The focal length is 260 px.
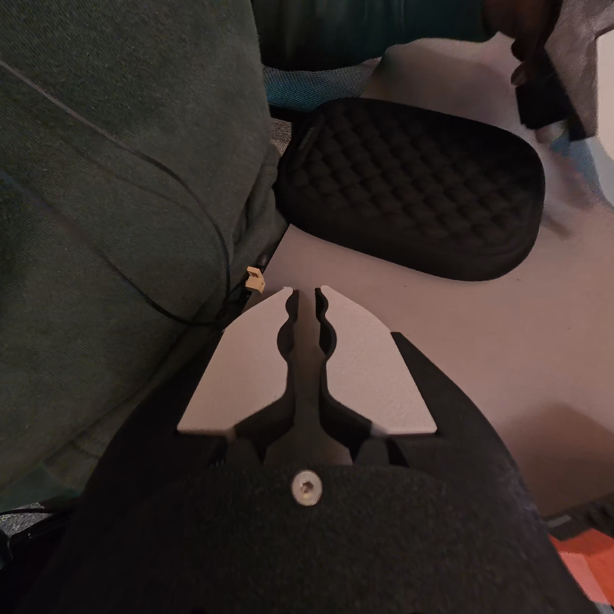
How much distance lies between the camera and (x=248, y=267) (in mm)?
166

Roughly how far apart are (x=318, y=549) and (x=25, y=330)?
122 mm

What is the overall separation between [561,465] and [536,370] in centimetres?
4.9

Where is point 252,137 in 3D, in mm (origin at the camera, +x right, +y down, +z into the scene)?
(-32, -101, 153)

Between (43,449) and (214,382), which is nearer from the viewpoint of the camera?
(214,382)

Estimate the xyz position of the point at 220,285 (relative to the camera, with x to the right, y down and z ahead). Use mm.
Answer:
(-53, -13, 159)

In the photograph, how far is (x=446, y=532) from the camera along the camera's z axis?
0.144 ft

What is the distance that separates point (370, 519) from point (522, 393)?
153mm

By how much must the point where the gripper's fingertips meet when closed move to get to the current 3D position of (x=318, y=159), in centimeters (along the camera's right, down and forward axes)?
(0.8, -9.8, 4.3)

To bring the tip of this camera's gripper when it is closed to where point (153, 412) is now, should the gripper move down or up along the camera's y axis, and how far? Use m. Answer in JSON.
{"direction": "down", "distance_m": 0.036}

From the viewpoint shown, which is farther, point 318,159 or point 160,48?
point 318,159

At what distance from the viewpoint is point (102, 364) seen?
0.115 metres

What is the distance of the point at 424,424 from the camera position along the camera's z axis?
6.5 centimetres

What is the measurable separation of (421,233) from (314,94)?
0.241 metres

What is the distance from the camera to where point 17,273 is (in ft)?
0.290

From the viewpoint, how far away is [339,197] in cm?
17.5

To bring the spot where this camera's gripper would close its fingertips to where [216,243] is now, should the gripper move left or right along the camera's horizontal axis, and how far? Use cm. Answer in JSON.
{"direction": "left", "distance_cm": 5.1}

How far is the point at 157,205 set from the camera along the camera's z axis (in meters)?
0.116

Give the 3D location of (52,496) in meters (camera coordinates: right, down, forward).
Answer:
(-0.137, 0.103, 0.139)

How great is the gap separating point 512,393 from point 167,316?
196mm

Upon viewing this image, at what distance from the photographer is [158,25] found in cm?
10.0

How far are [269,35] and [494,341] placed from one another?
29.3 centimetres

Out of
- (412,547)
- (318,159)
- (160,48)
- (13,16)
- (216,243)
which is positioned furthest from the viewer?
(318,159)

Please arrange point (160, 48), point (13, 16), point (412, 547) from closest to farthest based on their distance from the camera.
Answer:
point (412, 547), point (13, 16), point (160, 48)

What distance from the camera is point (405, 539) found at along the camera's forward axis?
0.043m

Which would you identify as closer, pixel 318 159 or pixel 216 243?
pixel 216 243

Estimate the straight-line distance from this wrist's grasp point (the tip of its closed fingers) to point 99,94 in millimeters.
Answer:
112
